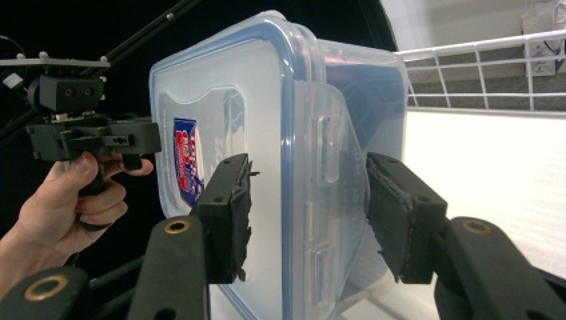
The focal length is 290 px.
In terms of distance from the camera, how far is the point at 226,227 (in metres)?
0.072

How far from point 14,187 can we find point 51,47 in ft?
1.549

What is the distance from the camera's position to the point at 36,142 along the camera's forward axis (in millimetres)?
236

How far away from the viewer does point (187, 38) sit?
1.124 meters

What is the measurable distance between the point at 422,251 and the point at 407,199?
0.014 m

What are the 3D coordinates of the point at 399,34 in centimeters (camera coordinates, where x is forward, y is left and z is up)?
(163.6, -67.0, 72.1)

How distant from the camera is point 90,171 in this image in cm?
23.4

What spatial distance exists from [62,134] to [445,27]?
5.727 ft

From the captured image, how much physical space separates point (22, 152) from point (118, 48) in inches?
18.07

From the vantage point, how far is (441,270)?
0.069m

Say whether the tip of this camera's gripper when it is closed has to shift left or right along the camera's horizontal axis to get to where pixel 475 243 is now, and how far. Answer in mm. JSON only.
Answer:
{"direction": "right", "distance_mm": 31}

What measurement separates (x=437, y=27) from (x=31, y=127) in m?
1.753

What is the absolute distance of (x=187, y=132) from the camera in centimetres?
20.5

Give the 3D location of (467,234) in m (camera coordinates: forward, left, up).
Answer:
(0.062, -0.040, -0.016)

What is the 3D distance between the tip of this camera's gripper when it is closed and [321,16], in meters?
1.225

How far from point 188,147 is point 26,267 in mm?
212

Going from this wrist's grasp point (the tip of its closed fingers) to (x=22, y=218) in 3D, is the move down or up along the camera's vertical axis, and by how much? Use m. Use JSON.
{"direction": "down", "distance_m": 0.042}

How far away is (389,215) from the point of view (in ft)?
0.271

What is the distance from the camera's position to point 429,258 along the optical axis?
7.3cm

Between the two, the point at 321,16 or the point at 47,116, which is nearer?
the point at 47,116

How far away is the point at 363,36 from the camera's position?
113.0 centimetres

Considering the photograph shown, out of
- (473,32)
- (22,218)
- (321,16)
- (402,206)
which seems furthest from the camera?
(473,32)

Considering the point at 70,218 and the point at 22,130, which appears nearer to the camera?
the point at 70,218

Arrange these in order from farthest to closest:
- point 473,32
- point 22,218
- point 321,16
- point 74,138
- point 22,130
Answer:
point 473,32 > point 321,16 > point 22,130 > point 22,218 > point 74,138

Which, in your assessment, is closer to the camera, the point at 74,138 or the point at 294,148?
the point at 294,148

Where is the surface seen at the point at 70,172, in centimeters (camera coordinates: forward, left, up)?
(23.4, 17.3, -1.0)

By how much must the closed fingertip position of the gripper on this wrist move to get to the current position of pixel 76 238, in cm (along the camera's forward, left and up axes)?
(16.7, 20.8, -6.7)
